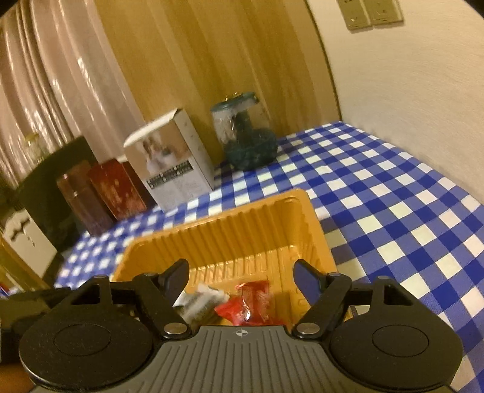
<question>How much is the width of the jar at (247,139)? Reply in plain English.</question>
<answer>I'd say 115 millimetres.</answer>
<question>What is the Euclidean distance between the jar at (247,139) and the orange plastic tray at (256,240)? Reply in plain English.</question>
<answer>They're about 249 millimetres apart.</answer>
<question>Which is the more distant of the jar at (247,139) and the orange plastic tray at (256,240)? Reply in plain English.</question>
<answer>The more distant is the jar.</answer>
